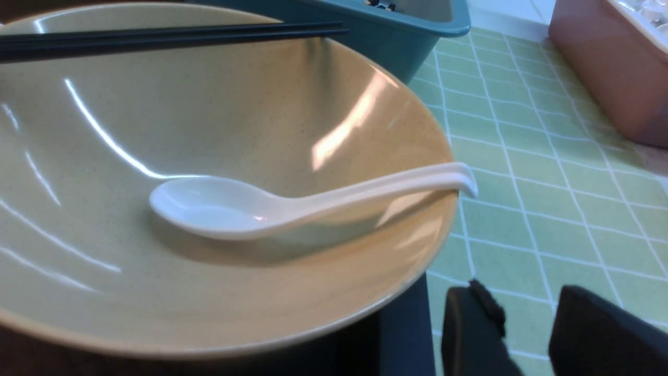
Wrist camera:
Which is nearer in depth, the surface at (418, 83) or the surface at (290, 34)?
surface at (290, 34)
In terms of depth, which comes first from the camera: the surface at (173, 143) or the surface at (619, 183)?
surface at (173, 143)
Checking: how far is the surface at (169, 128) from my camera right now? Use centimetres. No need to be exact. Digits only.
25
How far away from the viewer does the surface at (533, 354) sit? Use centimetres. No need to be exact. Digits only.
23
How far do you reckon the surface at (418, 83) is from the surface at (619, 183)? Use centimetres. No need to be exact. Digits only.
18
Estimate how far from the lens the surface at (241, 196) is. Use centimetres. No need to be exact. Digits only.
24
